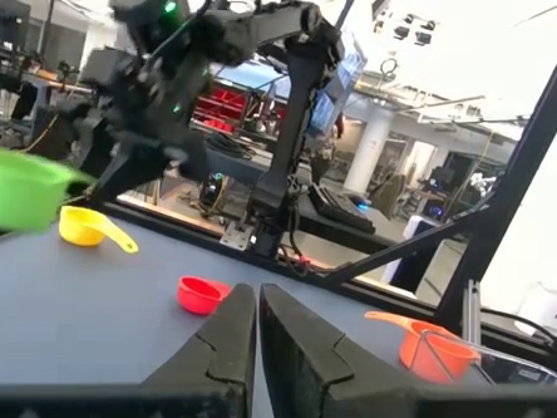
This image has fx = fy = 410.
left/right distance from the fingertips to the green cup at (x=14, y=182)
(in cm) 15.9 left
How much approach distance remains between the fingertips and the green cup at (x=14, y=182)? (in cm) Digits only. 18.8
